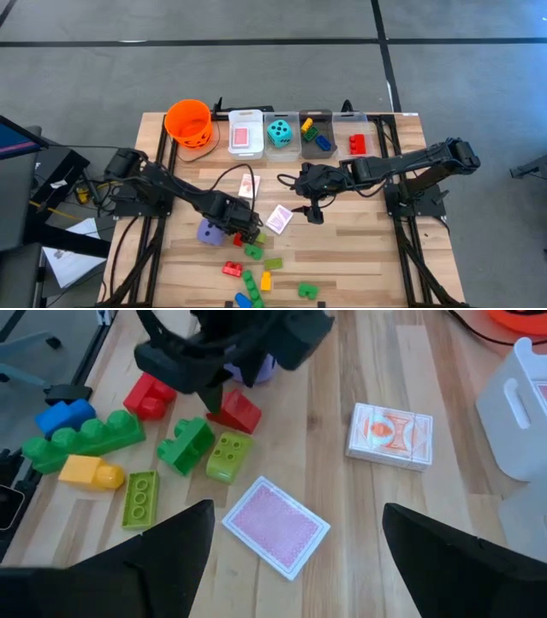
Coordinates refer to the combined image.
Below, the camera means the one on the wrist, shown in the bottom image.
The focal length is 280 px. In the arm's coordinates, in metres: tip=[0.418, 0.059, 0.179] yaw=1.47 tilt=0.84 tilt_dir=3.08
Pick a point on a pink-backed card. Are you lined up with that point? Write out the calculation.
Pink-backed card: pixel (275, 527)
Spot straight below the gripper: (292, 569)
Gap right in the picture: about -0.016 m
Gap up in the picture: about 0.040 m
Picture right, in the arm's axes = (cos(yaw), sin(yaw)) = (cos(1.47), sin(1.47)) = (0.101, 0.995)
Picture up, in the arm's axes = (-sin(yaw), cos(yaw)) = (-0.995, 0.101)
Move = gap right * picture right + gap up * picture up = -0.016 * (0.101, 0.995) + 0.040 * (-0.995, 0.101) = (-0.041, -0.012) m
Goal = tip + move = (0.418, 0.059) + (-0.041, -0.012) = (0.377, 0.047) m
Length of the move = sqrt((-0.041)^2 + (-0.012)^2) = 0.043 m
Lined up (within 0.02 m)? 0.043 >= 0.02, so no
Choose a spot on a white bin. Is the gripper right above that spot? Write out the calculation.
White bin: pixel (522, 405)
Spot straight below the gripper: (292, 569)
Gap right in the picture: about 0.235 m
Gap up in the picture: about 0.149 m
Picture right, in the arm's axes = (cos(yaw), sin(yaw)) = (cos(1.47), sin(1.47)) = (0.101, 0.995)
Picture up, in the arm's axes = (-sin(yaw), cos(yaw)) = (-0.995, 0.101)
Move = gap right * picture right + gap up * picture up = 0.235 * (0.101, 0.995) + 0.149 * (-0.995, 0.101) = (-0.125, 0.249) m
Goal = tip + move = (0.418, 0.059) + (-0.125, 0.249) = (0.293, 0.308) m
Length of the move = sqrt((-0.125)^2 + 0.249^2) = 0.279 m
Lined up (within 0.02 m)? 0.279 >= 0.02, so no
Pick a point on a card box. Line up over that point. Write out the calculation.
Card box: pixel (391, 437)
Spot straight below the gripper: (292, 569)
Gap right in the picture: about 0.116 m
Gap up in the picture: about 0.140 m
Picture right, in the arm's axes = (cos(yaw), sin(yaw)) = (cos(1.47), sin(1.47)) = (0.101, 0.995)
Picture up, in the arm's axes = (-sin(yaw), cos(yaw)) = (-0.995, 0.101)
Move = gap right * picture right + gap up * picture up = 0.116 * (0.101, 0.995) + 0.140 * (-0.995, 0.101) = (-0.128, 0.130) m
Goal = tip + move = (0.418, 0.059) + (-0.128, 0.130) = (0.290, 0.189) m
Length of the move = sqrt((-0.128)^2 + 0.130^2) = 0.182 m
Lined up before the move (within 0.02 m)? 0.182 >= 0.02, so no
